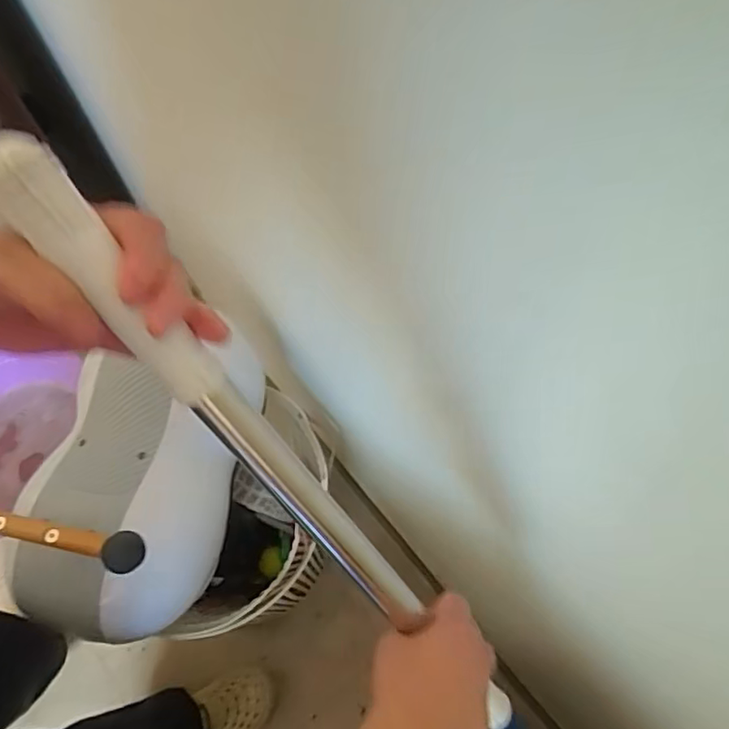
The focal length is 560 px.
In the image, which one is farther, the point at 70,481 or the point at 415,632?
the point at 70,481

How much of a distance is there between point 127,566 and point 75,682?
0.713 m

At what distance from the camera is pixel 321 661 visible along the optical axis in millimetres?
1058

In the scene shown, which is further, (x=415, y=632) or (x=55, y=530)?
(x=55, y=530)

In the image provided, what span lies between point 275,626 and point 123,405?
63.9 centimetres

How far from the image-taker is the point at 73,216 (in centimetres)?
22.7

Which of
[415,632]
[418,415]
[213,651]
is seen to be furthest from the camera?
[213,651]

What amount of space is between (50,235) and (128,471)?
1.554 feet

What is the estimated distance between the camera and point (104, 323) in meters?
0.249

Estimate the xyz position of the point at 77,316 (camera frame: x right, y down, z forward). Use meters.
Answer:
(-0.124, -0.020, 0.243)

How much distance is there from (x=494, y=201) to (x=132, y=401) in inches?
18.53

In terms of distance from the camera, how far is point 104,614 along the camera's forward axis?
2.011 feet

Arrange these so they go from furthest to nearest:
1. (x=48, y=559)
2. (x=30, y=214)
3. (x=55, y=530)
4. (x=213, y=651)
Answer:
1. (x=213, y=651)
2. (x=48, y=559)
3. (x=55, y=530)
4. (x=30, y=214)

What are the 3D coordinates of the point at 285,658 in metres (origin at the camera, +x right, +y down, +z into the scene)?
(-0.154, 0.577, 1.068)

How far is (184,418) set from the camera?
693 millimetres

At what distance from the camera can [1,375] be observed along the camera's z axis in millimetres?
1230

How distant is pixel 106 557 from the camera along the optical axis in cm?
52.0

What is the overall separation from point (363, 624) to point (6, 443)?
86.4cm

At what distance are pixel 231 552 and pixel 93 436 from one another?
38.1cm

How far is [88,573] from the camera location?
0.608 metres

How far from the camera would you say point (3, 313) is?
24.6 cm

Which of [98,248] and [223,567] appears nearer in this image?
[98,248]

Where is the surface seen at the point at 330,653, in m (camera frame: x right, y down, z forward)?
(-0.066, 0.563, 1.062)
